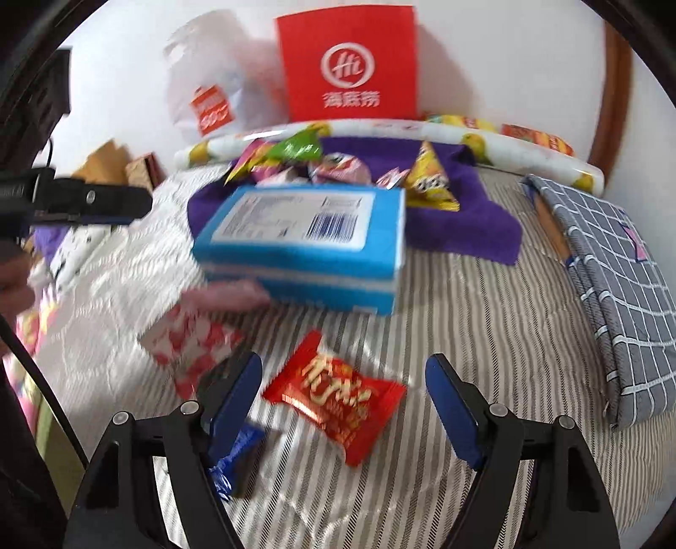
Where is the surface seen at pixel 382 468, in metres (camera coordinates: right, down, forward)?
(0.023, 0.105, 0.125)

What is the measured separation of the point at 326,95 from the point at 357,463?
49.8 cm

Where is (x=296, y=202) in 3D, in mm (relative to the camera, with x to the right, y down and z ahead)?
(-36, -66, 192)

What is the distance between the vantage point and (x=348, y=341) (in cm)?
18.0

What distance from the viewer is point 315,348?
0.521ft

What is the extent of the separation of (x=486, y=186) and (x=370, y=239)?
10.85 inches

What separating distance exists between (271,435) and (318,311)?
0.097 m

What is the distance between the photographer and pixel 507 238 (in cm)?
21.2

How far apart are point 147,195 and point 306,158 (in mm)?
188

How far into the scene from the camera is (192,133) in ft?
1.356

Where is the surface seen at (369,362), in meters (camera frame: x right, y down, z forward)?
(0.017, 0.050, 0.169)

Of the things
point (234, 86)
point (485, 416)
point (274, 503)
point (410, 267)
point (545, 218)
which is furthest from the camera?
point (234, 86)

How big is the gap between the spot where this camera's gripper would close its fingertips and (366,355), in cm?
4.6

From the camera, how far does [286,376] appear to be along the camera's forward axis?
0.484ft

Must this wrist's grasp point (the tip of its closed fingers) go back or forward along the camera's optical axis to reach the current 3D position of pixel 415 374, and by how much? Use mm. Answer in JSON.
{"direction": "forward", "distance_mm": 31}

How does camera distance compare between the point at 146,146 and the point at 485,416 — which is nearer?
the point at 485,416

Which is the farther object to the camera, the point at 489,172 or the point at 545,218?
the point at 489,172

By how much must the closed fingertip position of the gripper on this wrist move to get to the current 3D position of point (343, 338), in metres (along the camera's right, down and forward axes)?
(-0.001, -0.001, 0.053)

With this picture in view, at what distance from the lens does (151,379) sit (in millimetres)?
165

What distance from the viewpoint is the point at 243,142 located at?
1.282 ft

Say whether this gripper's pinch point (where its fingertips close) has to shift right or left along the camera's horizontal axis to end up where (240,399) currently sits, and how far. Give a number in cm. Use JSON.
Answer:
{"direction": "left", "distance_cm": 3.8}

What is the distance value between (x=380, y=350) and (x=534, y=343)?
0.127m

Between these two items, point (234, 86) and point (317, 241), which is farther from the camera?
point (234, 86)

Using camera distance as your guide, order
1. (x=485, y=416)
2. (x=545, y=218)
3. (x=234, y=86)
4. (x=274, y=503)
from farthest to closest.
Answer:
(x=234, y=86)
(x=545, y=218)
(x=274, y=503)
(x=485, y=416)

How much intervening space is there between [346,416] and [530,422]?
9.4 cm

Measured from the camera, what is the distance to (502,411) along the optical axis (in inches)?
2.62

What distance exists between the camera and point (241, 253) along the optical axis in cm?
17.0
